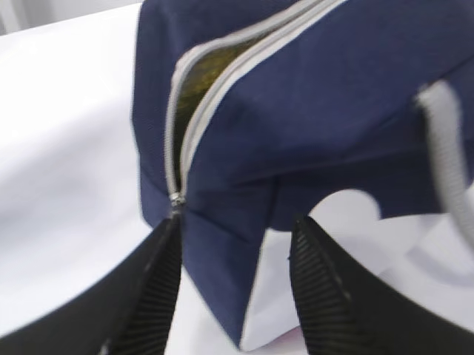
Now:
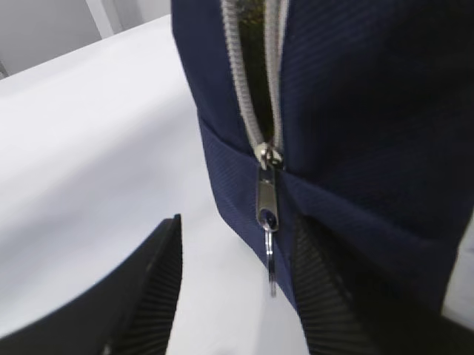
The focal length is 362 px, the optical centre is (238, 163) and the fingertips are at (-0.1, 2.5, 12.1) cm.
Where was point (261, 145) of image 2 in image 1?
[175, 193]
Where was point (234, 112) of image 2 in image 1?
[163, 172]
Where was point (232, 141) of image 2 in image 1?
[159, 186]
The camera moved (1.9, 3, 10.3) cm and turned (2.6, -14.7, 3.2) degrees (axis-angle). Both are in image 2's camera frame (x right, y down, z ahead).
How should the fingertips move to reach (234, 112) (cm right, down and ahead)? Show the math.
Same point in image 1: (163, 172)
Lens distortion: small
With the camera's turn undone = (163, 172) rotated by (-2.6, 14.7, -3.2) degrees = (258, 190)
Shift in y = 190 - 112 = 78 px
Pixels from centre = 190 - 163 = 27 px
Depth = (focal length * move down - pixels from centre * move ahead) / shift = (362 * 3 - 27 * 10.3) / 78 = (1086 - 278.1) / 78 = 807.9 / 78 = 10.4 cm
Right of the camera = (x - centre x) * depth / focal length = (234 - 238) * 10.4 / 362 = -0.1 cm
Down from the camera = (y - centre y) * depth / focal length = (112 - 163) * 10.4 / 362 = -1.5 cm
From the fingertips = (right, down, depth) - fingertips = (-0.1, -1.5, 10.4) - (-0.1, 2.5, 12.1) = (0.0, -4.0, -1.7) cm
Would the fingertips close on that exact spot? no
